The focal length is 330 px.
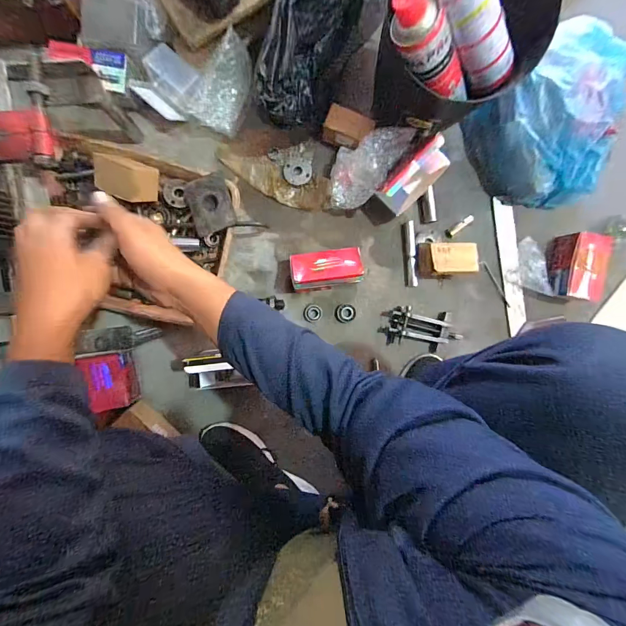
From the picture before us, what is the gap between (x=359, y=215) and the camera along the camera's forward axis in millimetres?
664

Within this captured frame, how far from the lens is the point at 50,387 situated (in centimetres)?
29.3

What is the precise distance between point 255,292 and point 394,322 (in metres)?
0.285

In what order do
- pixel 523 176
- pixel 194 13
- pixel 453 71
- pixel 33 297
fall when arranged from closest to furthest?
pixel 33 297 < pixel 453 71 < pixel 194 13 < pixel 523 176

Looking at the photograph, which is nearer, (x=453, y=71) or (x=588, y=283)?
(x=453, y=71)

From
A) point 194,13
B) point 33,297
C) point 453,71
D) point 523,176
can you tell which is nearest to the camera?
point 33,297

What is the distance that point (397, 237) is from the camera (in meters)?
0.680

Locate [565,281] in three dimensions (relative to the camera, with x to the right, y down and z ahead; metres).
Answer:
(0.491, -0.060, 0.651)

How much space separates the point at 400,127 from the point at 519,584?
1.965ft

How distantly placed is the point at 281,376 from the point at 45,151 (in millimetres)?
424

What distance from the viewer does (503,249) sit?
688 millimetres

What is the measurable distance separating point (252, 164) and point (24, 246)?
43.8 centimetres

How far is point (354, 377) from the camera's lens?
365 millimetres

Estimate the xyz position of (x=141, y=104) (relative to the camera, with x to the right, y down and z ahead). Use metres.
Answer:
(-0.311, -0.379, 0.607)

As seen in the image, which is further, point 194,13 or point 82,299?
point 194,13

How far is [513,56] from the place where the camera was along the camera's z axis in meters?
0.484

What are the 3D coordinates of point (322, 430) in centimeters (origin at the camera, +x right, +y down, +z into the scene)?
(1.0, 12.9, 36.7)

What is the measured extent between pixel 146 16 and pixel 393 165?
1.553 feet

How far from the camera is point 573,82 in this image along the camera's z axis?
1.769ft

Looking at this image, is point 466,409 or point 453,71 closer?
point 466,409

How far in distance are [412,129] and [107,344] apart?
23.93 inches

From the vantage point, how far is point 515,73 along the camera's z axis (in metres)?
0.496

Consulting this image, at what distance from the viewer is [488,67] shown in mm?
482
